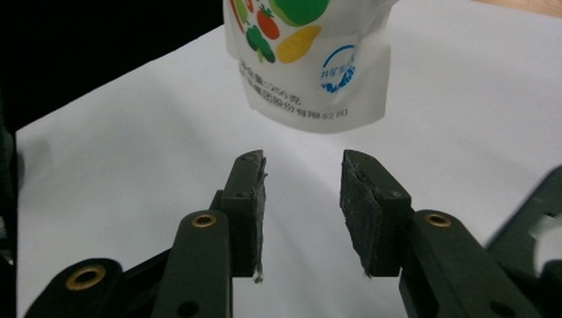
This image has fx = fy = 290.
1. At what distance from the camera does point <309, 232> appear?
About 187mm.
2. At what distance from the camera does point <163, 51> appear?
About 433mm.
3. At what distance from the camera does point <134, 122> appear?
About 307mm.
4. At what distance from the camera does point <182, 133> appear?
About 278mm.
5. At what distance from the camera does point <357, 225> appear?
About 88mm.
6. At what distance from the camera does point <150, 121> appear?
About 302mm.
